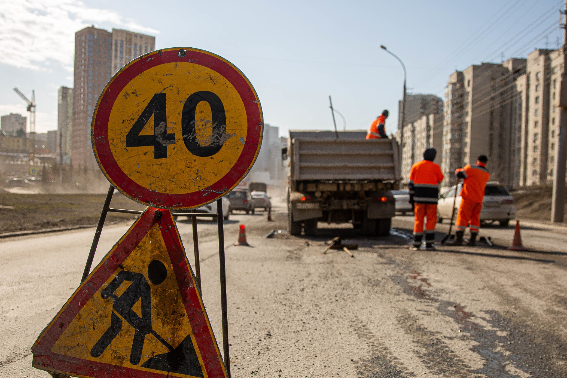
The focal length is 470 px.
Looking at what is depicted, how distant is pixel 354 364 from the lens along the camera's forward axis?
3421 millimetres

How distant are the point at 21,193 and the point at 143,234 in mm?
52303

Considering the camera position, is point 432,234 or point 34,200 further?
point 34,200

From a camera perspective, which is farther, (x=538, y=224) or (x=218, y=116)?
(x=538, y=224)

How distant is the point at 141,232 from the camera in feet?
8.12

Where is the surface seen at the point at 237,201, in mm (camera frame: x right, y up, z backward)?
(-3156, -889, -32230)

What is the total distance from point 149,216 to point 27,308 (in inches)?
134

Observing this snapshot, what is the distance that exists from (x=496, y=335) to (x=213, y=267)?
463cm

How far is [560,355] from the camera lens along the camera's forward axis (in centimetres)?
357

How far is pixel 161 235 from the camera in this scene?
8.08 feet

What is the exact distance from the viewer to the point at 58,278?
6.64 meters

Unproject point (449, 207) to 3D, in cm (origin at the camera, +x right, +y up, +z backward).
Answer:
(661, -76, -1835)

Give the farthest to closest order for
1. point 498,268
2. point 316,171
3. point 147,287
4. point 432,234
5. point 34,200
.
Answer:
point 34,200 → point 316,171 → point 432,234 → point 498,268 → point 147,287

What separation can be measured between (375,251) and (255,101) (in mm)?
7725

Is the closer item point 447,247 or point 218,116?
point 218,116

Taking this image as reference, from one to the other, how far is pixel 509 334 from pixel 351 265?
395 centimetres

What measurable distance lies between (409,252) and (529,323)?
16.7 feet

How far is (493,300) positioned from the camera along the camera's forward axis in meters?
5.35

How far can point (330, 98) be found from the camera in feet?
49.1

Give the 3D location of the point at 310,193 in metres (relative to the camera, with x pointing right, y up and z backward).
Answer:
(0.70, -0.12, -11.91)

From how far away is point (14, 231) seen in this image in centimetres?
1303

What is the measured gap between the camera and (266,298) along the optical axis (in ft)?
18.1

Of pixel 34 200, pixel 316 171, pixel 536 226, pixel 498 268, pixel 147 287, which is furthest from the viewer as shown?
pixel 34 200
